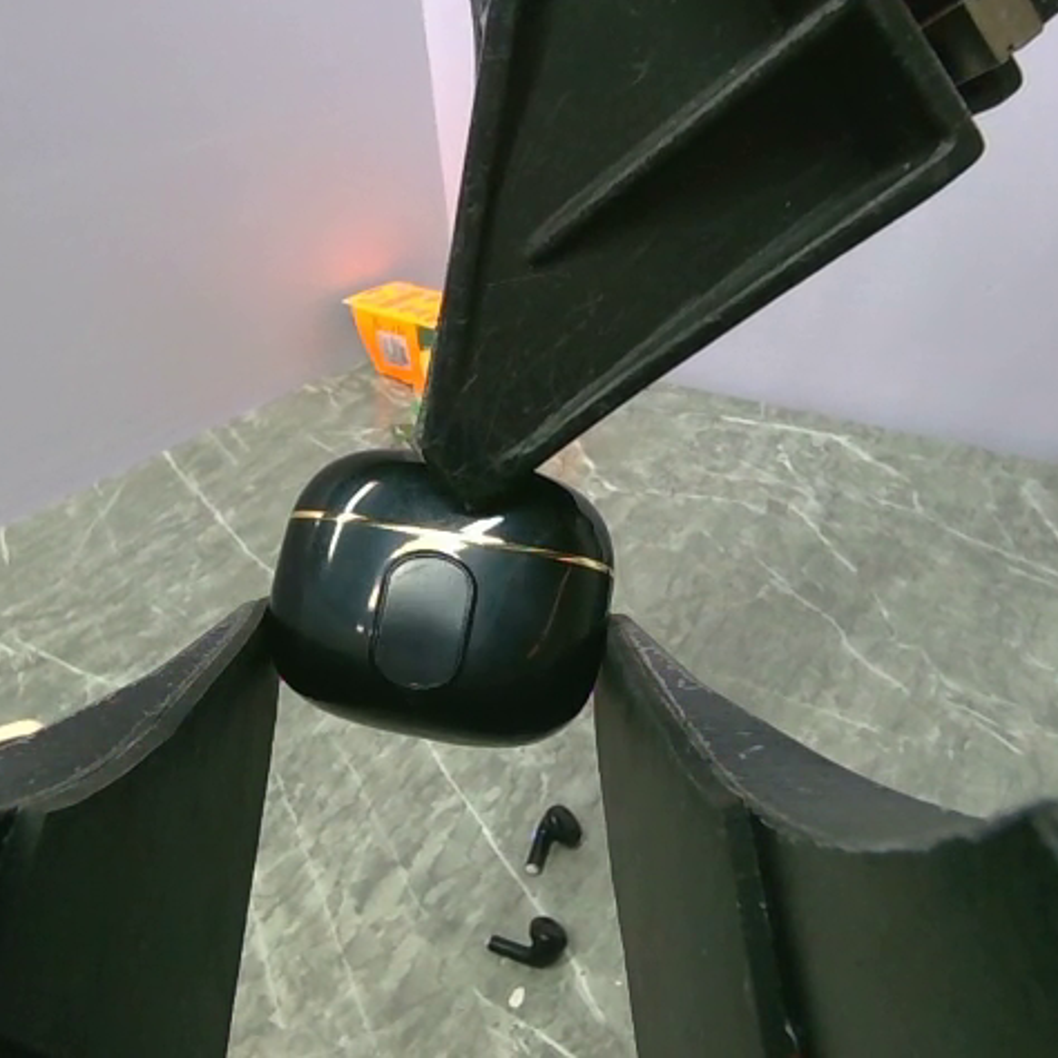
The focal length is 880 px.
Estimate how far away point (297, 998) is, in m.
0.33
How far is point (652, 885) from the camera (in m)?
0.10
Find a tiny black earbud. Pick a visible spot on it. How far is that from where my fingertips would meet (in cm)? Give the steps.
Where the fingertips would meet: pixel (444, 632), depth: about 14.9 cm
Tiny black earbud: pixel (550, 936), depth: about 33.8 cm
Forward = object depth - fingertip depth = 33.8 - 14.9 = 18.9 cm
Right of the fingertips: about 3.3 cm
Down from the fingertips: about 14.1 cm
Straight-line distance = sqrt(forward^2 + right^2 + down^2) = sqrt(18.9^2 + 3.3^2 + 14.1^2) = 23.8 cm
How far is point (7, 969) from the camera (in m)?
0.06
